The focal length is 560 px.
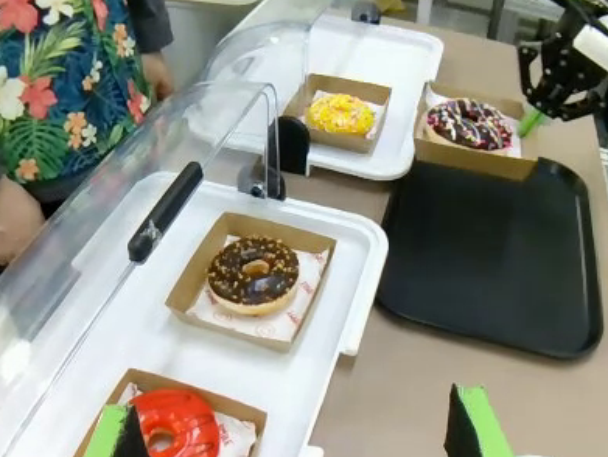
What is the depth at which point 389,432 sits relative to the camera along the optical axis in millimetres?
462

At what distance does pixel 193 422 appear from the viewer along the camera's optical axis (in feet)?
1.38

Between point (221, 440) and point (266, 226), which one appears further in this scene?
point (266, 226)

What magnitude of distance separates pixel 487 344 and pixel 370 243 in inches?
6.45

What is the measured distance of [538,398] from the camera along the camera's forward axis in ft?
1.60

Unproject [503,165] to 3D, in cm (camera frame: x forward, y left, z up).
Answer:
(68.9, -25.5, 8.2)

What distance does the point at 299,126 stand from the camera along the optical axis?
65.0 centimetres

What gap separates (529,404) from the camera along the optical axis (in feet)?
1.59

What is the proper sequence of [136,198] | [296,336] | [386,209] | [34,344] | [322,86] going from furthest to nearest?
1. [322,86]
2. [386,209]
3. [296,336]
4. [136,198]
5. [34,344]

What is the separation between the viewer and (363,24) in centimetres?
103.5

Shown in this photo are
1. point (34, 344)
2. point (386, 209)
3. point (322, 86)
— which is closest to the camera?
point (34, 344)

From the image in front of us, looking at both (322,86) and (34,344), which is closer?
(34,344)

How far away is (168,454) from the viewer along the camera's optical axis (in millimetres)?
401

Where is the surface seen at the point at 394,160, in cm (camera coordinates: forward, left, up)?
(72.6, -11.9, 8.9)

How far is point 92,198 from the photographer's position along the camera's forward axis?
408mm

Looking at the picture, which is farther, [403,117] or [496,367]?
[403,117]

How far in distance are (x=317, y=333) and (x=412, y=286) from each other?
0.12m

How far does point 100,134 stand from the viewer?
66.2 cm

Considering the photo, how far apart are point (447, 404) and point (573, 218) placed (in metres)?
0.34

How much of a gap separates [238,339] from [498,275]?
29.6 centimetres

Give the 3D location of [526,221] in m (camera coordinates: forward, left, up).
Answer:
(0.670, -0.280, 0.011)

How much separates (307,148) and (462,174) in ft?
0.71

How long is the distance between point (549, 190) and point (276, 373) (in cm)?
46.3
